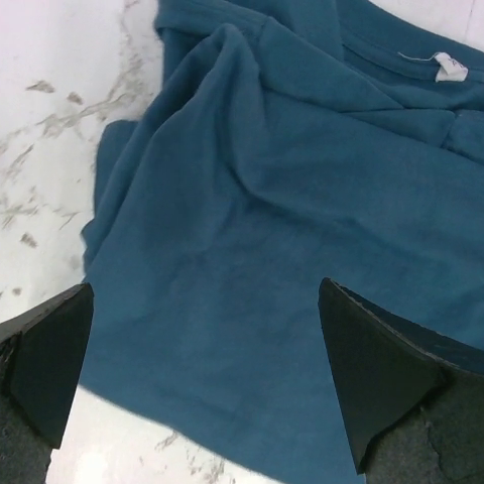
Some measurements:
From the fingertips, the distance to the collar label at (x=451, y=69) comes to 18cm.
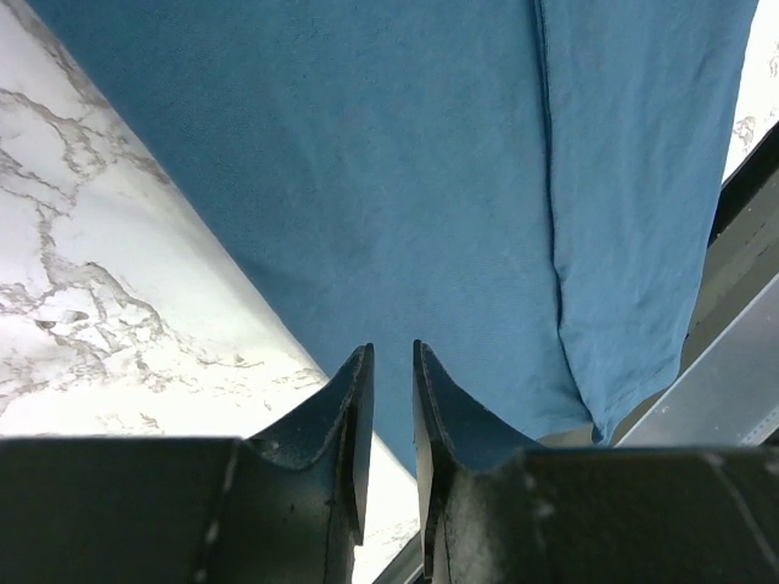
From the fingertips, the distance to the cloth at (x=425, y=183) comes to 6cm.
